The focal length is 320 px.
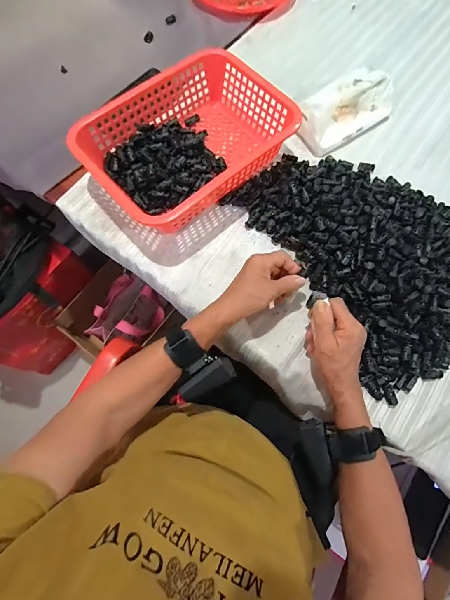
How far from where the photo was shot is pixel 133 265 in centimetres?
49.8

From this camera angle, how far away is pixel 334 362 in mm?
375

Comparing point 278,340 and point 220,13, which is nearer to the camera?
point 278,340

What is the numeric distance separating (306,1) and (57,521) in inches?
36.98

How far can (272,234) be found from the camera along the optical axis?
495mm

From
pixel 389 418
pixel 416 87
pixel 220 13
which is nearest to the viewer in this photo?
pixel 389 418

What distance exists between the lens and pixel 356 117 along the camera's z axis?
52.9 centimetres

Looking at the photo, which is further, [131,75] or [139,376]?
[131,75]

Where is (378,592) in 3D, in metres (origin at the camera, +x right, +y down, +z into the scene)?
(0.149, 0.282, 0.298)

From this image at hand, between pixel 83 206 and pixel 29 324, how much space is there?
1.261 feet

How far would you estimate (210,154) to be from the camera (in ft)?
1.76

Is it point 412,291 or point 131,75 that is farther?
point 131,75

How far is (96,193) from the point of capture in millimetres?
528

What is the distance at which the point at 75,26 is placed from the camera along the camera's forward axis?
0.62m

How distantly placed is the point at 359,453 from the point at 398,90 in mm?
641

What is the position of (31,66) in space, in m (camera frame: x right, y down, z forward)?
(-0.342, -0.415, 0.609)

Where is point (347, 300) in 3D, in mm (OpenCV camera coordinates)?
(171, 1, 435)

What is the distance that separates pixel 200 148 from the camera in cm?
53.3

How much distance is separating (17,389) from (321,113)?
39.14 inches

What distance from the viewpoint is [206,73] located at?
1.758 ft

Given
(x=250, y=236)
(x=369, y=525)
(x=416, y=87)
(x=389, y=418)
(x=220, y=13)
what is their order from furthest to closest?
(x=220, y=13)
(x=416, y=87)
(x=250, y=236)
(x=389, y=418)
(x=369, y=525)

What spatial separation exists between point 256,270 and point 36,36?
2.048ft

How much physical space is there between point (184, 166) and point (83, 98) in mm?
263
